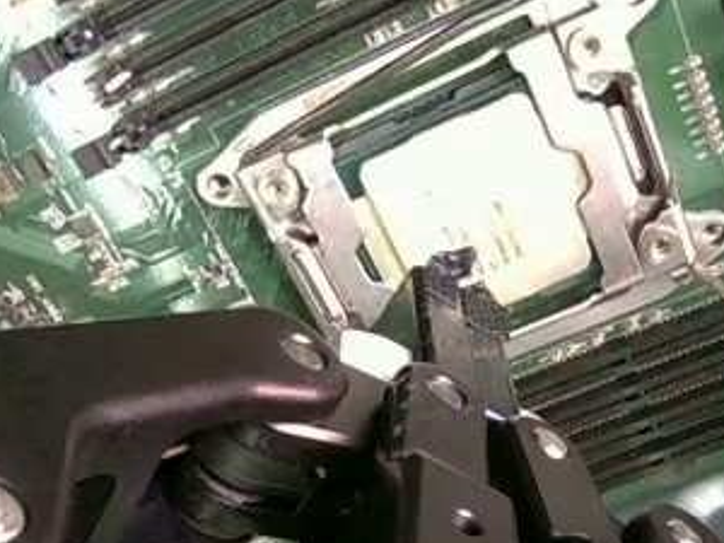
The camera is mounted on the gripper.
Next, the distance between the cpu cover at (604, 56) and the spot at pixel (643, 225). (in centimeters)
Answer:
3.8 centimeters.
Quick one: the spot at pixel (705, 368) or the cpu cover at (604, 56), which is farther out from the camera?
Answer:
The spot at pixel (705, 368).
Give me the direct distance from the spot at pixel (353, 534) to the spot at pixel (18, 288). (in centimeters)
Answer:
14.2 centimeters.
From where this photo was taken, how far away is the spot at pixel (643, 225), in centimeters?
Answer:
20.8 centimeters.
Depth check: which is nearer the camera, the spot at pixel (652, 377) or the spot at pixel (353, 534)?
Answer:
The spot at pixel (353, 534).
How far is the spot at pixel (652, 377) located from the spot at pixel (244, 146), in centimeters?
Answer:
10.8 centimeters.
